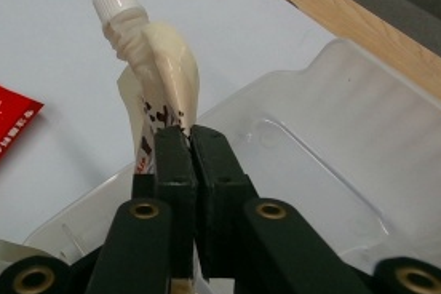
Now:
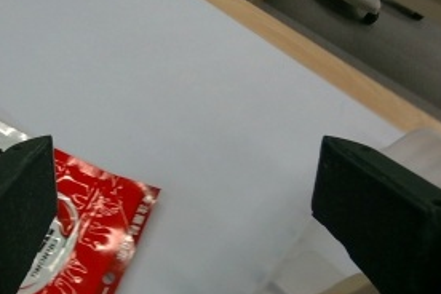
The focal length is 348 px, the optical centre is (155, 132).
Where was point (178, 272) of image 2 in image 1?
[44, 187]
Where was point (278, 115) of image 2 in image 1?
[218, 41]
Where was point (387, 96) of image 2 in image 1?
[382, 29]
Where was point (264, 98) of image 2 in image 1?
[207, 22]
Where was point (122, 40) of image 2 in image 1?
out of view
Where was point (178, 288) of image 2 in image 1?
[38, 202]
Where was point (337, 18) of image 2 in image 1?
out of view
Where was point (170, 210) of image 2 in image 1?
[56, 127]
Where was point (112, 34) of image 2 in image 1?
out of view
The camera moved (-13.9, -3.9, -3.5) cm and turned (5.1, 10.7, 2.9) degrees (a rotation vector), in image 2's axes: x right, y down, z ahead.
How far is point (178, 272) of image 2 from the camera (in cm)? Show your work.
In image 1: (44, 187)
Lens distortion: small
Corrected for the turn = (44, 187) rotated by (-5.1, -10.7, -2.9) degrees = (-32, 233)
Shift in x = -32 − 178 = -210 px
Pixels from centre = -32 − 155 = -187 px
Depth = (focal length × move right − pixels from centre × move ahead) ÷ shift = (348 × (-13.9) − (-187) × (-3.5)) ÷ (-210) = (-4837.2 − 654.5) ÷ (-210) = -5491.7 ÷ (-210) = 26.2 cm
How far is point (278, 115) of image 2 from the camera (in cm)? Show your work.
In image 1: (218, 41)
Lens distortion: small
Corrected for the turn = (218, 41) rotated by (-5.1, -10.7, -2.9) degrees = (148, 73)
Shift in x = 148 − 278 = -130 px
Pixels from centre = 148 − 155 = -7 px
Depth = (focal length × move right − pixels from centre × move ahead) ÷ shift = (348 × (-13.9) − (-7) × (-3.5)) ÷ (-130) = (-4837.2 − 24.5) ÷ (-130) = -4861.7 ÷ (-130) = 37.4 cm
